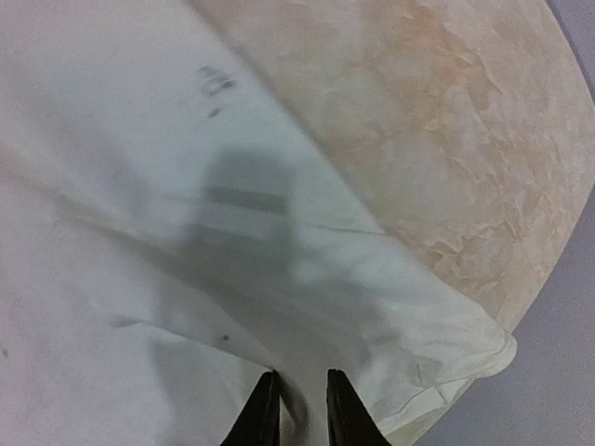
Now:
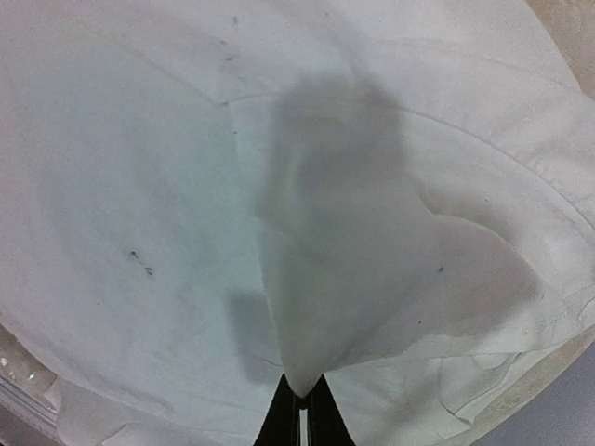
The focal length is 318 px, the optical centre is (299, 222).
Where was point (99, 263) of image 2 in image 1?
out of view
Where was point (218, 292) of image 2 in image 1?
[55, 378]
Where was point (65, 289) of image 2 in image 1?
out of view
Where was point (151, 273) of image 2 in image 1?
[5, 356]
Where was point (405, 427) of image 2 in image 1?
out of view
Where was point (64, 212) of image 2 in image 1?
out of view
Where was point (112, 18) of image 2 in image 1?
out of view
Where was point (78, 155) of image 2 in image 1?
out of view
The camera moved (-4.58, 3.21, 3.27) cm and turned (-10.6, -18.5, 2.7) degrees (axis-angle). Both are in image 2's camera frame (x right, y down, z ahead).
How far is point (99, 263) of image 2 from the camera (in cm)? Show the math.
Same point in image 1: out of view, so can't triangulate
Depth ≈ 14.3 cm
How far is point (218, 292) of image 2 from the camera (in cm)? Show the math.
Same point in image 1: (55, 378)
Lens distortion: too large to triangulate
Depth ≈ 14.6 cm
